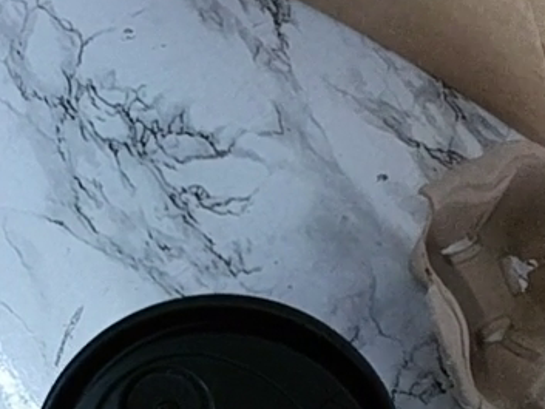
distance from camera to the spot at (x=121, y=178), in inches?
about 9.3 inches
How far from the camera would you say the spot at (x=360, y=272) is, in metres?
about 0.234 metres
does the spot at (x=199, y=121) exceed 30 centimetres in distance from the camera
nope
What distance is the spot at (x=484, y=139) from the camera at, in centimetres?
about 25.7 centimetres
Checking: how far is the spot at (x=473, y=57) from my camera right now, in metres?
about 0.236 metres
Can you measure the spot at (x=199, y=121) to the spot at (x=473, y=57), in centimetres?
about 13.4 centimetres
